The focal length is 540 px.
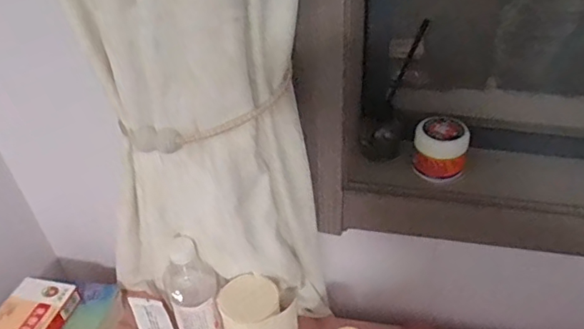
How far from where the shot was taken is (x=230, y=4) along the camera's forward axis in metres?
0.465

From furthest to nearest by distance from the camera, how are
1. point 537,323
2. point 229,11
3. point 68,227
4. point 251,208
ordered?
point 68,227 → point 537,323 → point 251,208 → point 229,11

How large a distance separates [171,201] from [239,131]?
0.440 feet

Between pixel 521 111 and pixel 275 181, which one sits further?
pixel 521 111

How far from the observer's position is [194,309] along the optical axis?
0.688 metres

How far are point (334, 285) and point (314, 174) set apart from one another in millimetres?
267

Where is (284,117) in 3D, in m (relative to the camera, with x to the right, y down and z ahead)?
(-0.006, -0.048, 0.581)

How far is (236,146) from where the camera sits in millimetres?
572

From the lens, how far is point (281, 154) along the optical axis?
60.9 cm

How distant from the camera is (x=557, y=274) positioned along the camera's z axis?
2.267 ft

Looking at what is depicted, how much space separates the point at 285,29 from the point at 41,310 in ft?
1.744

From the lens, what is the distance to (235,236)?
2.097 ft

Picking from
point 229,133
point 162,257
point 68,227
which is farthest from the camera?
point 68,227

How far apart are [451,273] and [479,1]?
1.132 metres

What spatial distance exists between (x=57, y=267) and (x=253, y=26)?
0.650 metres

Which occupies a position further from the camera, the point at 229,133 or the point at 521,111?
the point at 521,111

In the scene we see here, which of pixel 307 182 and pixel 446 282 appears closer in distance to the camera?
pixel 307 182

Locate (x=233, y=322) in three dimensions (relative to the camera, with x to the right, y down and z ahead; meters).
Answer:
(-0.073, 0.200, 0.668)

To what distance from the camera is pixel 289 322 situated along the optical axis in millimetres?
696

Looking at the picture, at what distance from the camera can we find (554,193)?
728 mm

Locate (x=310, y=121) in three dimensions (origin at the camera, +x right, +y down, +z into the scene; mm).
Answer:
(23, -48, 628)

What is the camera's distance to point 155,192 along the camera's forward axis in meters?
0.631

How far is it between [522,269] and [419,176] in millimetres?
196
